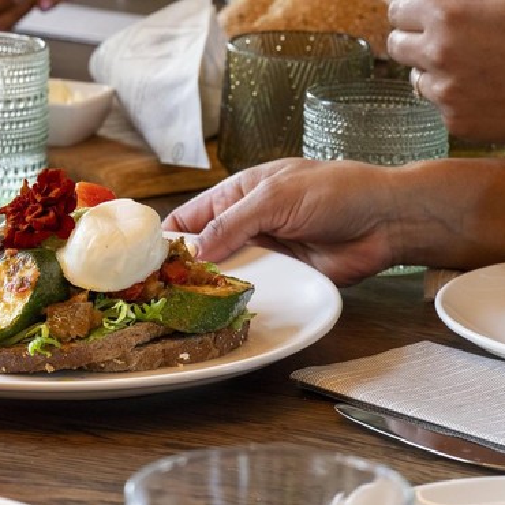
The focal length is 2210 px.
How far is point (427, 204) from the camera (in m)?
1.299
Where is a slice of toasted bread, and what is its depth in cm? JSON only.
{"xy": [88, 351], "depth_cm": 106.0}
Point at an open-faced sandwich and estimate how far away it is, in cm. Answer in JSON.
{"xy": [75, 287], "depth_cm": 108.7}
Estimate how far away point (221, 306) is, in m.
1.095
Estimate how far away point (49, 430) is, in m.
1.034
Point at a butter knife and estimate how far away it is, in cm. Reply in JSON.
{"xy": [446, 442], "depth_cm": 101.9}
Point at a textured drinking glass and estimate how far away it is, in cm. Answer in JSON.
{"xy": [373, 127], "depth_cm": 134.8}
